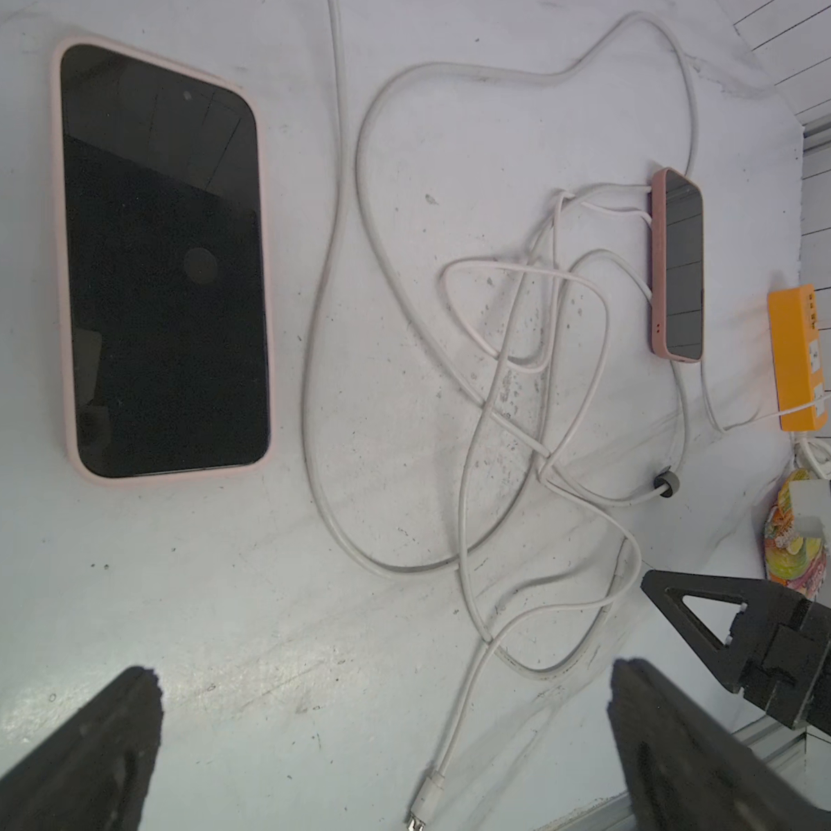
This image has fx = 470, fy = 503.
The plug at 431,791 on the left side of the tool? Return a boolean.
false

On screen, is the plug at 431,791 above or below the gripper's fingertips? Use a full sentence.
In the image, the plug at 431,791 is below the gripper's fingertips.

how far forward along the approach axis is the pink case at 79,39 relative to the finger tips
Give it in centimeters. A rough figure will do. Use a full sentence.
Along where the gripper points, the separation between its tips and the pink case at 79,39 is 15 centimeters.

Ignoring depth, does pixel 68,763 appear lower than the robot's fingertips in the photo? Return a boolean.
True.

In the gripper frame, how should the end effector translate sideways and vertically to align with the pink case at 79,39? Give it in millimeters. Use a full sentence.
The alignment correction needed for the pink case at 79,39 in the end effector's frame is 104 millimeters to the left and 126 millimeters up.

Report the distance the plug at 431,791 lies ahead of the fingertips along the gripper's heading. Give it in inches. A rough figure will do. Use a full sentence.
Counting only the direction the gripper points, the plug at 431,791 is ahead of the jaw tips by 3 inches.

